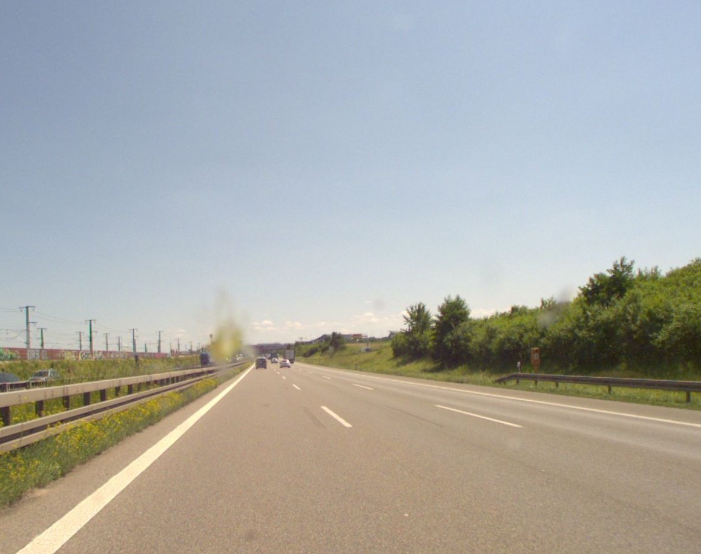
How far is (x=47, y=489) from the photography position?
6.25 meters

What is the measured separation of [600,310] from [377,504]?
39069 millimetres

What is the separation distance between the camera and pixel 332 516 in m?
5.51

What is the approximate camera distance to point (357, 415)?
1554 centimetres

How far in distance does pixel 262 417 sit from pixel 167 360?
1458cm

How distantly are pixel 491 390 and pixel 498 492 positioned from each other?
70.7 feet

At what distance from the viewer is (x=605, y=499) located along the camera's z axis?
21.3ft

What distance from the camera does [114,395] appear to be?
13.4 meters

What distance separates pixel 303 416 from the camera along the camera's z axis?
50.0ft

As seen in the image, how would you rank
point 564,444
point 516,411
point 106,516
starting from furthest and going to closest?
point 516,411 → point 564,444 → point 106,516

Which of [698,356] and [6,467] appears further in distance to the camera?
[698,356]

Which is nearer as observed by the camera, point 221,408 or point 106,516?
point 106,516

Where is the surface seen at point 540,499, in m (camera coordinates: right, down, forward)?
(1.96, 2.35, 6.40)

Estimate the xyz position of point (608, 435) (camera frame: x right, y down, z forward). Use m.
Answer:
(4.75, 3.04, 11.81)

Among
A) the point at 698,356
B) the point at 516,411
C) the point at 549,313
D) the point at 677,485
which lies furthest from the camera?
the point at 549,313

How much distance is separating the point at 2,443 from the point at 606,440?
996 centimetres

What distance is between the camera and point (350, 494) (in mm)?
6351

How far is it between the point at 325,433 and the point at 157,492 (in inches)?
231

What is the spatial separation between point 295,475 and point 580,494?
3310 millimetres

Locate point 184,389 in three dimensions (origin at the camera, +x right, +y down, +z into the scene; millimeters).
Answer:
(-6844, 4493, 22801)

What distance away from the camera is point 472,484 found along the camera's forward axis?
710 centimetres

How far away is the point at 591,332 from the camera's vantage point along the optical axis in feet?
133

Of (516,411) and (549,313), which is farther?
(549,313)
